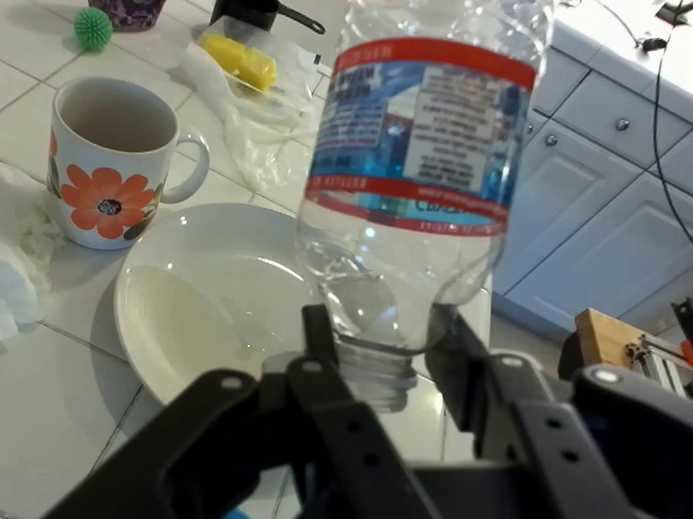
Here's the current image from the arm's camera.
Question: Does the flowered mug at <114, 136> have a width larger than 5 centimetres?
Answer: yes

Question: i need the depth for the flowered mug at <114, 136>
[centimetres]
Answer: Approximately 40.4 centimetres.

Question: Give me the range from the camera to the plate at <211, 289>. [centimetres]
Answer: Approximately 42.9 centimetres.

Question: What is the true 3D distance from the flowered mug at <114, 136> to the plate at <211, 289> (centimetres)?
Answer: Estimated: 13.4 centimetres.

